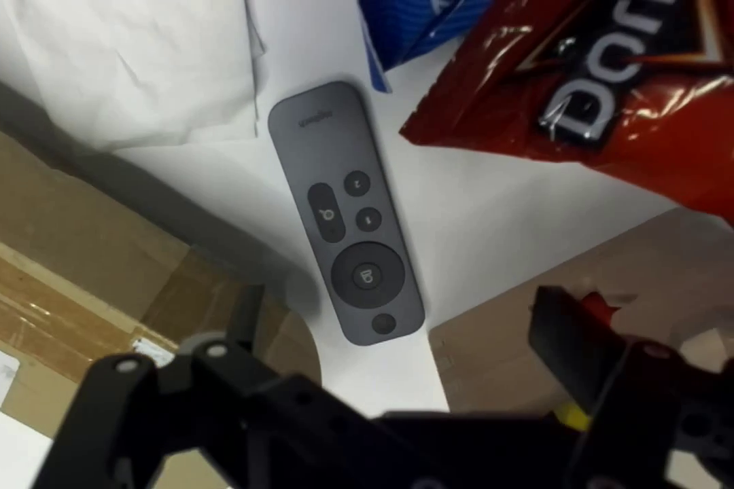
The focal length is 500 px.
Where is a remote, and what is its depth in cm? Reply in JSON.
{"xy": [343, 156], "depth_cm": 24.2}
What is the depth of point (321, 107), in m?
0.23
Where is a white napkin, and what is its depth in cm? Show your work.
Location: (143, 68)
Edges: (31, 75), (252, 75)
Apparent size = 252 - 31 = 221 px
Actual size: about 10.3 cm
Distance from the camera = focal length * actual size / apparent size = 500 * 10.3 / 221 = 23.3 cm
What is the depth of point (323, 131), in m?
0.24
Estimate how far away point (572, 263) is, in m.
0.26
